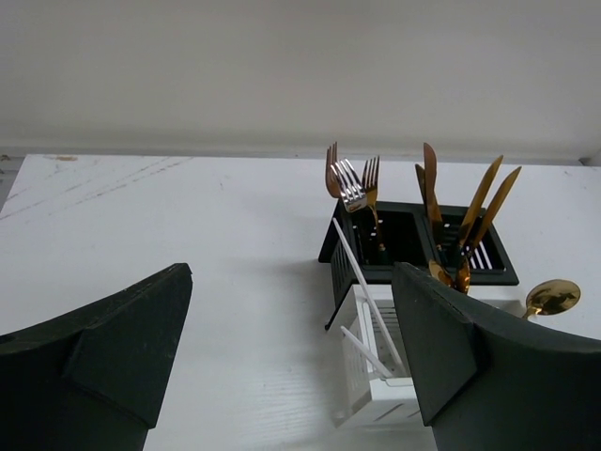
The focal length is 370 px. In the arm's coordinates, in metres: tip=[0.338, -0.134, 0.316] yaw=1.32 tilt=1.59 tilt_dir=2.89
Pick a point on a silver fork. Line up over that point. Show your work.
Silver fork: pixel (353, 196)
Where the gripper would land: (250, 433)
Error right in the image ≈ 0.085 m
Error up in the image ≈ 0.197 m
Image right, in the arm's axes = (cos(yaw), sin(yaw)) = (cos(1.32), sin(1.32)) = (0.248, 0.969)
Image up, in the arm's axes = (-sin(yaw), cos(yaw)) = (-0.969, 0.248)
Move = error right × image right + error up × image up = 0.085 × (0.248, 0.969) + 0.197 × (-0.969, 0.248) = (-0.170, 0.131) m
Goal = tip + move = (0.338, -0.134) + (-0.170, 0.131) = (0.168, -0.003) m
Length of the move = √((-0.170)² + 0.131²) = 0.215 m
Lined up already (within 0.02 m)? 0.215 ≥ 0.02, so no
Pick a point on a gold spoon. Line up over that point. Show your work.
Gold spoon: pixel (554, 296)
Where the gripper would land: (250, 433)
Error right in the image ≈ 0.268 m
Error up in the image ≈ 0.087 m
Image right, in the arm's axes = (cos(yaw), sin(yaw)) = (cos(1.32), sin(1.32)) = (0.248, 0.969)
Image up, in the arm's axes = (-sin(yaw), cos(yaw)) = (-0.969, 0.248)
Move = error right × image right + error up × image up = 0.268 × (0.248, 0.969) + 0.087 × (-0.969, 0.248) = (-0.018, 0.281) m
Goal = tip + move = (0.338, -0.134) + (-0.018, 0.281) = (0.320, 0.147) m
Length of the move = √((-0.018)² + 0.281²) = 0.282 m
Lined up already (within 0.02 m)? 0.282 ≥ 0.02, so no
